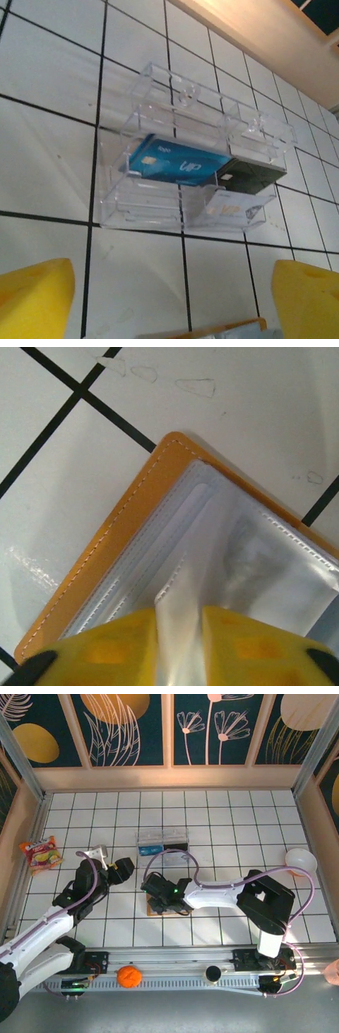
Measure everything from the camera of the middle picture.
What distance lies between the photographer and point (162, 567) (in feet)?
0.318

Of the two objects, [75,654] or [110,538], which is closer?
[75,654]

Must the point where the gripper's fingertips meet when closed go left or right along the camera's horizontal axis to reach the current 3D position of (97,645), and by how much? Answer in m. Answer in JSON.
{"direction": "left", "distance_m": 0.022}

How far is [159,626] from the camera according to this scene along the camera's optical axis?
90 mm

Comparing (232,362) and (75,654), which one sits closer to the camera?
(75,654)

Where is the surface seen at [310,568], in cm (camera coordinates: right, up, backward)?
(4.7, -1.7, -9.2)

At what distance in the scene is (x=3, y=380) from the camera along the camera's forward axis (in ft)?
0.362

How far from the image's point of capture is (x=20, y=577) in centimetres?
10.9

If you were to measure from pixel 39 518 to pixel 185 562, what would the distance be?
0.195ft

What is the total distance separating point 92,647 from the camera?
6.9 centimetres

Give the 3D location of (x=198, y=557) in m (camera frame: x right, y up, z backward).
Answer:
(0.010, -0.014, -0.093)

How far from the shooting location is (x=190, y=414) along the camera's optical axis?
10.7 cm

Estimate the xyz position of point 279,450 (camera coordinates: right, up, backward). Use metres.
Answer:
(0.042, 0.025, -0.105)

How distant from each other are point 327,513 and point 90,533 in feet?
0.299

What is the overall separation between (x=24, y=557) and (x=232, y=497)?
8.3cm

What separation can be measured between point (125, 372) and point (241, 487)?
6.3cm

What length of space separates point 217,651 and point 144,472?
69 millimetres

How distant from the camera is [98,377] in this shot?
0.356ft

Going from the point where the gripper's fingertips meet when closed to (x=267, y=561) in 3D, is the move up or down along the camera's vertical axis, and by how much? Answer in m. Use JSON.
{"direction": "up", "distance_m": 0.020}

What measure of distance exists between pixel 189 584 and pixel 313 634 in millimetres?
48

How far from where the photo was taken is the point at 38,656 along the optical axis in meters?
0.062

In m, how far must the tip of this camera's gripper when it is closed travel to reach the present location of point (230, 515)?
0.040

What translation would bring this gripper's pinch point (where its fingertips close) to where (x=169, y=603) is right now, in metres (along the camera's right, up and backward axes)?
(-0.003, 0.006, 0.000)

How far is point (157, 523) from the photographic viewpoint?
0.335 ft
